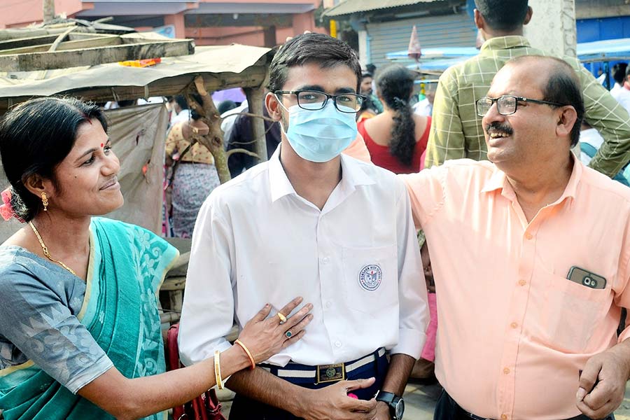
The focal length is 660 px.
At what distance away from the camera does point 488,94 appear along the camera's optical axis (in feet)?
6.86

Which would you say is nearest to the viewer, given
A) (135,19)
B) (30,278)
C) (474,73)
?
(30,278)

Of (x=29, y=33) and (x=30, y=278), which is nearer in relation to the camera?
(x=30, y=278)

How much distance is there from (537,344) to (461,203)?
48 centimetres

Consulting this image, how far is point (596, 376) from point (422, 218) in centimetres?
68

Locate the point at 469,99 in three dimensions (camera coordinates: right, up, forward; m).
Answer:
(0.72, 0.52, 3.09)

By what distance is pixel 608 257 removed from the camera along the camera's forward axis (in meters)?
1.90

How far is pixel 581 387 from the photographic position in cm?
177

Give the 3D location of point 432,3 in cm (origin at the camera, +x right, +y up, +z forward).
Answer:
(305, 536, 1727)

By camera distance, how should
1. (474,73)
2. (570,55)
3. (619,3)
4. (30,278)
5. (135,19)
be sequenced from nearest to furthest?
1. (30,278)
2. (474,73)
3. (570,55)
4. (619,3)
5. (135,19)

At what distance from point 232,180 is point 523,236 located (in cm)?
89

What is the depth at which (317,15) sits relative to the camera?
22.6 metres

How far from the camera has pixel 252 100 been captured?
5.52 meters

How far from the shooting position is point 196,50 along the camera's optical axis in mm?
5527

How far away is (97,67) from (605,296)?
3.64 metres

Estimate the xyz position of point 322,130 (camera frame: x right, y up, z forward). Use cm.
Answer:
(2, 24, 197)

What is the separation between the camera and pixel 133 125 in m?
4.97

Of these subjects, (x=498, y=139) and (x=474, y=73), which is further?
(x=474, y=73)

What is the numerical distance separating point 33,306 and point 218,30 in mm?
21342

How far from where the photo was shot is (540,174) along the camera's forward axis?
200 cm

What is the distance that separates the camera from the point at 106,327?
1.97 m

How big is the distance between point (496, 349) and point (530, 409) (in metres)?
0.20

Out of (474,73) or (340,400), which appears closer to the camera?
(340,400)
